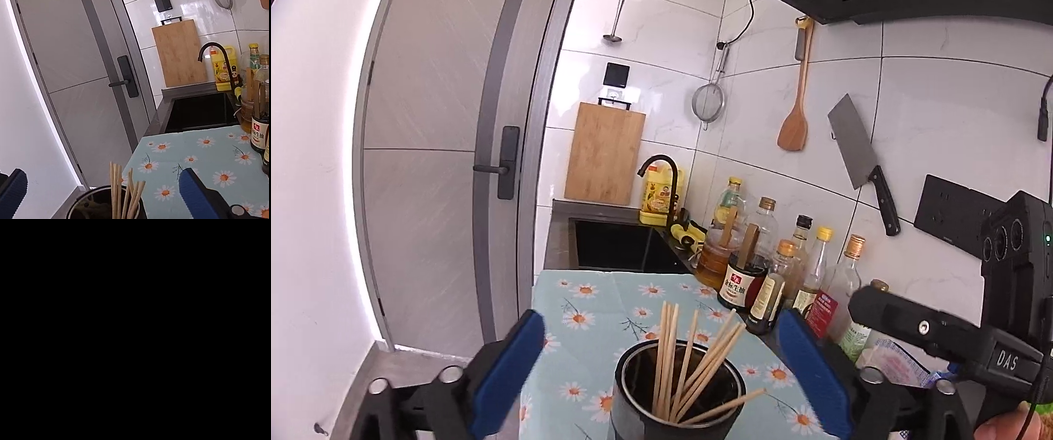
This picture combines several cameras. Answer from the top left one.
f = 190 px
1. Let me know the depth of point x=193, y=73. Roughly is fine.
Maybe 1055 millimeters.
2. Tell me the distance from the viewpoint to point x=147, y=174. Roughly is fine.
It's 520 millimeters away.
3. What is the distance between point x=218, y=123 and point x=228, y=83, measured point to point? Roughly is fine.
Best guess: 241 millimeters.
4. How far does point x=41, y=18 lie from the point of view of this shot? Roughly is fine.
I'd estimate 1228 millimeters.
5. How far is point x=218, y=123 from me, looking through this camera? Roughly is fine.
Roughly 1032 millimeters from the viewpoint.
